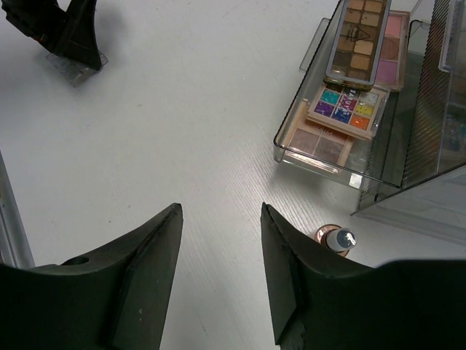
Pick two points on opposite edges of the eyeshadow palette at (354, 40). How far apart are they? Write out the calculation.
Actual size ≈ 5.1 cm
Edges: (336, 36), (381, 46)
Apparent size = √((381 - 336)² + (46 - 36)²) = 46 px
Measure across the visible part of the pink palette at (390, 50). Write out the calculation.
Actual size ≈ 2.8 cm
Edges: (381, 49), (406, 52)
Apparent size = √((406 - 381)² + (52 - 49)²) = 25 px
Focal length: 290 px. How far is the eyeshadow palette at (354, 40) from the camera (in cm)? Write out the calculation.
Depth = focal length × actual size / apparent size = 290 × 5.1 / 46 = 32.2 cm
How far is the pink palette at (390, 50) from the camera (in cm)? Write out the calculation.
Depth = focal length × actual size / apparent size = 290 × 2.8 / 25 = 32.5 cm
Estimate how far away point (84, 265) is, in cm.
7.0
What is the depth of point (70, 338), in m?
0.06
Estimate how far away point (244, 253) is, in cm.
33.8
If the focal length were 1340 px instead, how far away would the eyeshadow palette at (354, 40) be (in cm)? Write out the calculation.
Depth = focal length × actual size / apparent size = 1340 × 5.1 / 46 = 148.6 cm
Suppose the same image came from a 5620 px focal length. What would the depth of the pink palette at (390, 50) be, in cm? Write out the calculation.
Depth = focal length × actual size / apparent size = 5620 × 2.8 / 25 = 629.4 cm
